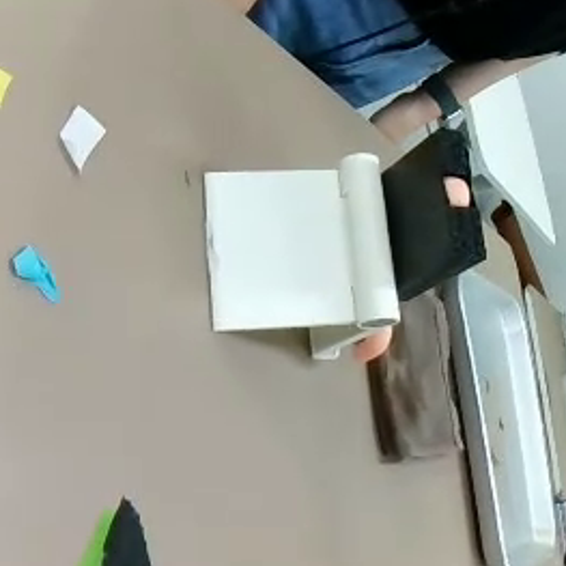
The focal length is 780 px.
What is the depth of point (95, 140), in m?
0.40
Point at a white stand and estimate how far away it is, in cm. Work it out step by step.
Pixel: (300, 257)
Endpoints: (209, 273), (390, 250)
Span in pixels = √((390 − 209)² + (273 − 250)²) = 182 px
Physical span ≈ 11.0 cm
Depth = focal length × physical span ÷ span in pixels = 780 × 11.0 ÷ 182 = 47.1 cm
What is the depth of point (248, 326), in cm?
45.9
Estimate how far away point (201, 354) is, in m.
0.44
